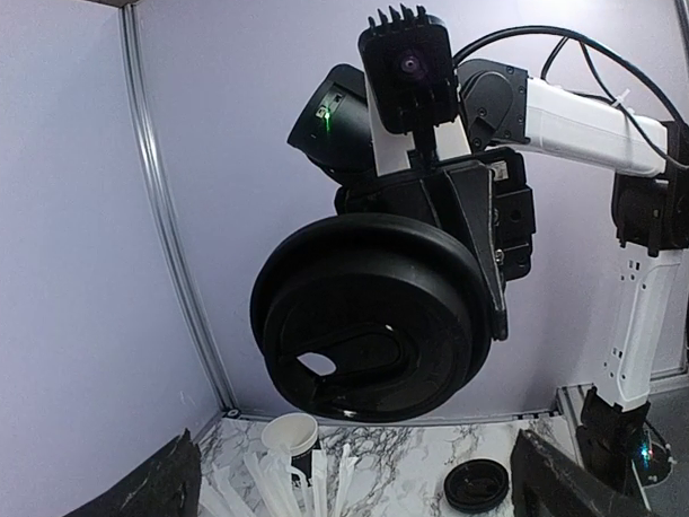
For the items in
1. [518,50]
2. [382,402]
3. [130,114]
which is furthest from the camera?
[130,114]

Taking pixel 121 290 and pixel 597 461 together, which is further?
pixel 121 290

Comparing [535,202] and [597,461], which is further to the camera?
[535,202]

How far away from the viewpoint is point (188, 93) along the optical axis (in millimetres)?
668

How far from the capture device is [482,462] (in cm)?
46.8

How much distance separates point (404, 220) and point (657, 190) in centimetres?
34.3

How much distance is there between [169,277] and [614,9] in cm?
97.4

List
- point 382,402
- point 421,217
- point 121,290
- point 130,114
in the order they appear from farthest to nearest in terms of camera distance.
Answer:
point 130,114 → point 121,290 → point 421,217 → point 382,402

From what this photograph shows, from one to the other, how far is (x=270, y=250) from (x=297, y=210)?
9.7 centimetres

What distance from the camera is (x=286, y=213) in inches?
26.67

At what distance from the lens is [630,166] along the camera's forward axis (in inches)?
10.70

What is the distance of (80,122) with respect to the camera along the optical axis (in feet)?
1.854

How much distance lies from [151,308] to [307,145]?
60.1cm

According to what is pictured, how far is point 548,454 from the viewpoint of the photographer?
73 millimetres

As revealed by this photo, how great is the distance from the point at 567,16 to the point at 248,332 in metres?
0.837

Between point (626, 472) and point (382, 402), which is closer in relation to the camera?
point (382, 402)

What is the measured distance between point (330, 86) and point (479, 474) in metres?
0.512

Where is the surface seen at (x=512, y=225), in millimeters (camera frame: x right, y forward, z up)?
(90, 190, 18)

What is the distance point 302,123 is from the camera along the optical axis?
0.786 ft

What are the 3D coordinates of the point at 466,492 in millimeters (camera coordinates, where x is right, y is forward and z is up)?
(165, 434, -319)

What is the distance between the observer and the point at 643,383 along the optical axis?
0.330m

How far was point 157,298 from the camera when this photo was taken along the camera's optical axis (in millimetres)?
715

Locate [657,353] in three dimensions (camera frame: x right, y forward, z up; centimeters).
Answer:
(58.3, 52.7, -17.7)
